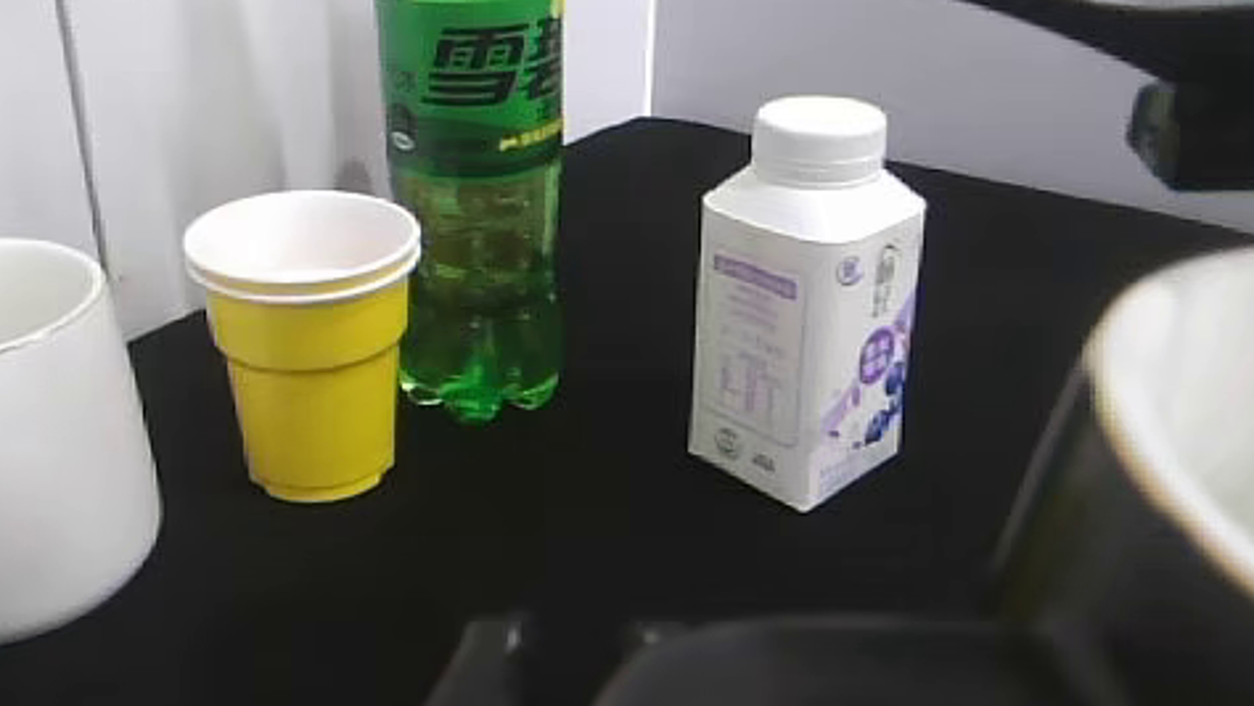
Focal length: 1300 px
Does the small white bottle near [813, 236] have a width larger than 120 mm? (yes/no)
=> no
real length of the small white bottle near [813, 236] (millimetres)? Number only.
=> 126
